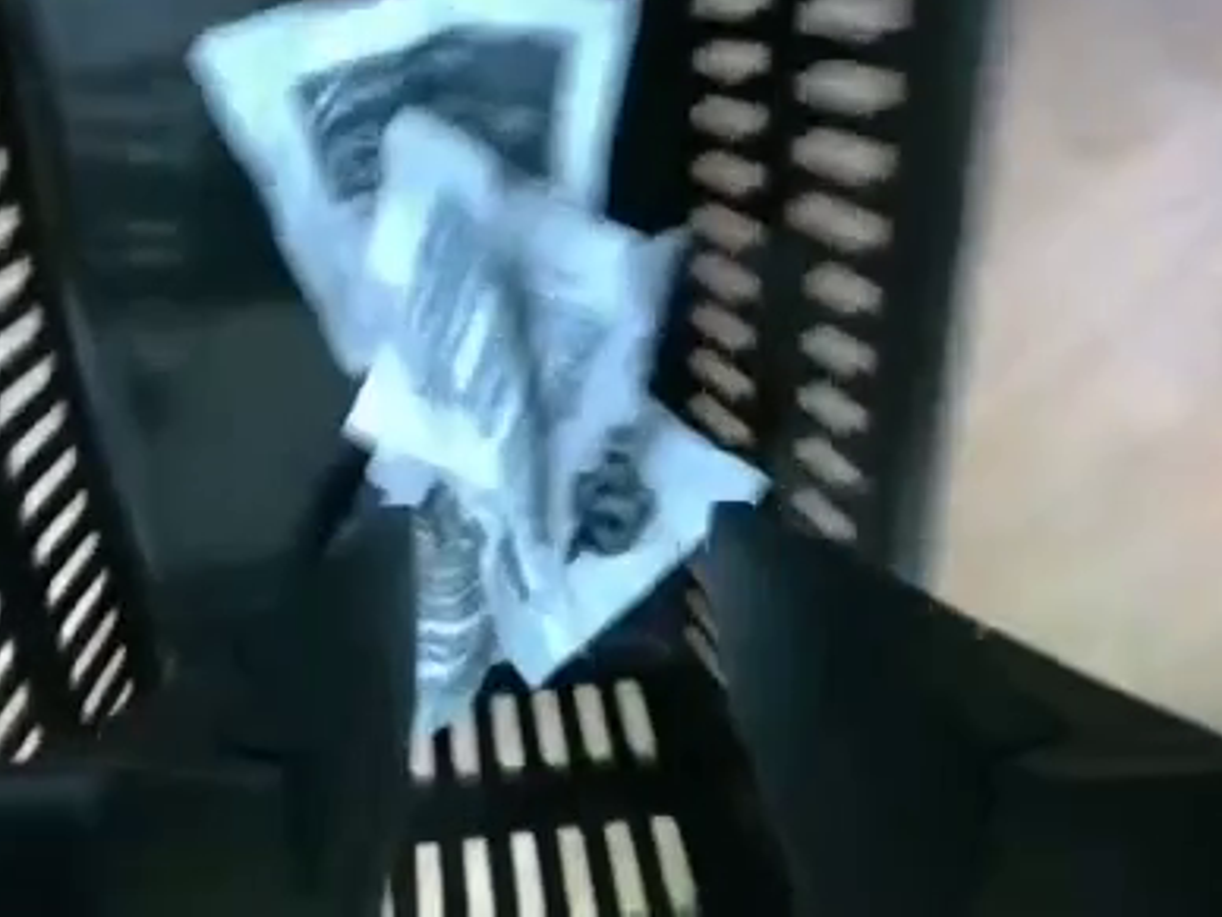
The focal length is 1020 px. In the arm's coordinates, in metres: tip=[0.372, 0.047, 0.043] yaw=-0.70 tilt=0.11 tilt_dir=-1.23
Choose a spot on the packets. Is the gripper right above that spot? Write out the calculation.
Packets: at (470, 300)
Spot straight below the gripper: (532, 464)
Gap right in the picture ≈ -0.007 m
Gap up in the picture ≈ 0.020 m
Picture right, in the arm's axes = (cos(yaw), sin(yaw)) = (cos(-0.70), sin(-0.70)) = (0.765, -0.644)
Picture up, in the arm's axes = (-sin(yaw), cos(yaw)) = (0.644, 0.765)
Move = gap right · picture right + gap up · picture up = -0.007 · (0.765, -0.644) + 0.020 · (0.644, 0.765) = (0.008, 0.020) m
New position = tip + move = (0.372, 0.047) + (0.008, 0.020) = (0.380, 0.067) m
Distance to move = √(0.008² + 0.020²) = 0.022 m
Lined up (within 0.02 m)? 0.022 ≥ 0.02, so no
